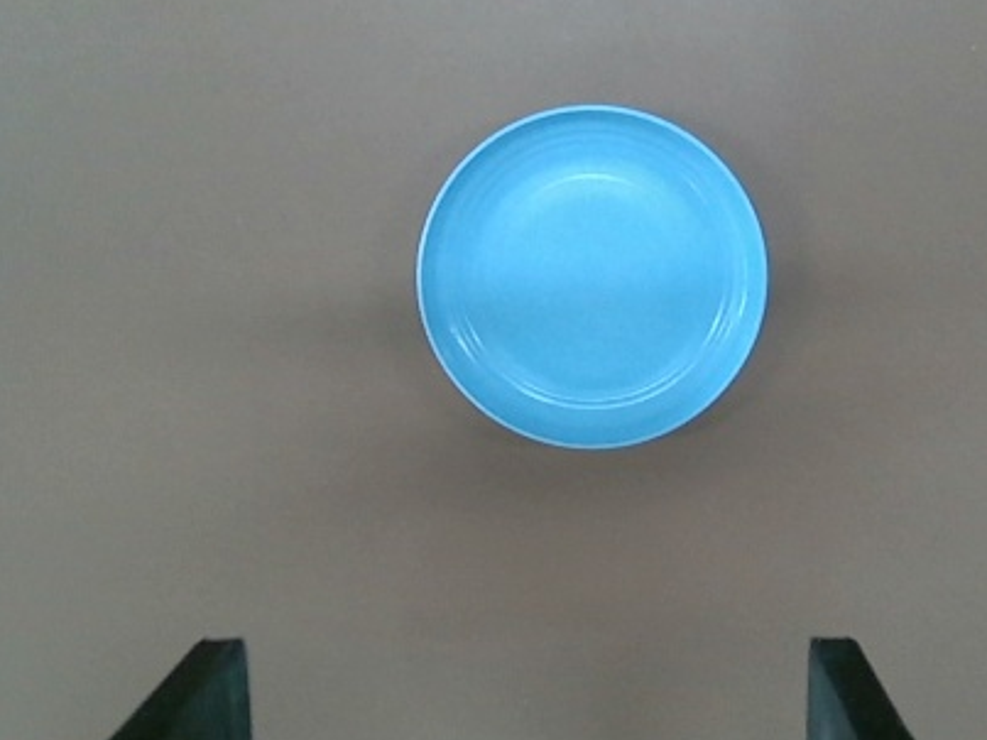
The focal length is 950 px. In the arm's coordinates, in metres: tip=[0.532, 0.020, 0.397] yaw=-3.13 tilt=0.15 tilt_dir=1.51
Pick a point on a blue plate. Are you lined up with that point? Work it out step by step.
Blue plate: pixel (589, 278)
Spot straight below the gripper: (580, 242)
Error right in the picture ≈ 0.005 m
Error up in the picture ≈ -0.021 m
Picture right, in the arm's axes = (cos(yaw), sin(yaw)) = (cos(-3.13), sin(-3.13)) = (-1.000, -0.012)
Picture up, in the arm's axes = (-sin(yaw), cos(yaw)) = (0.012, -1.000)
Move = error right × picture right + error up × picture up = 0.005 × (-1.000, -0.012) + (-0.021) × (0.012, -1.000) = (-0.005, 0.021) m
New position = tip + move = (0.532, 0.020) + (-0.005, 0.021) = (0.527, 0.041) m
Distance to move = √((-0.005)² + 0.021²) = 0.022 m
Lined up (within 0.02 m)? 0.022 ≥ 0.02, so no
